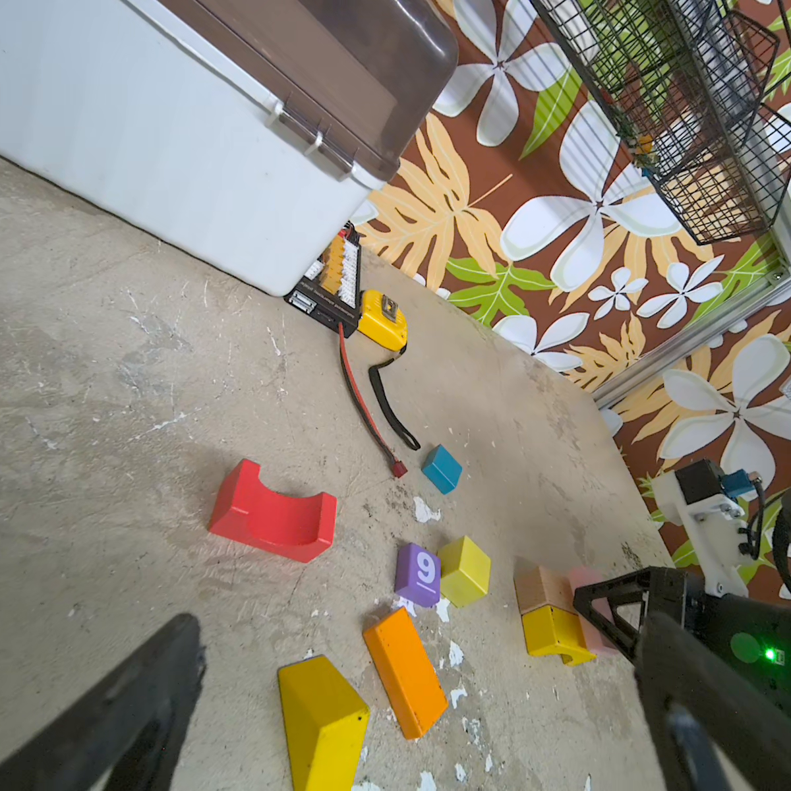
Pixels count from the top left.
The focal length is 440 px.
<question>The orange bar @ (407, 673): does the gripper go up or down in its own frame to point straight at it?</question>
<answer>It's down.</answer>
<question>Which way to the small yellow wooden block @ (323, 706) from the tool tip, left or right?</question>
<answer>Left, no doubt.</answer>
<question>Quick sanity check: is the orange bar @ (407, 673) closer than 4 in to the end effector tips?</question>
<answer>no</answer>
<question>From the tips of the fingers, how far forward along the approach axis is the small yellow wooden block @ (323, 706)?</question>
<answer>Estimated 6.3 cm.</answer>
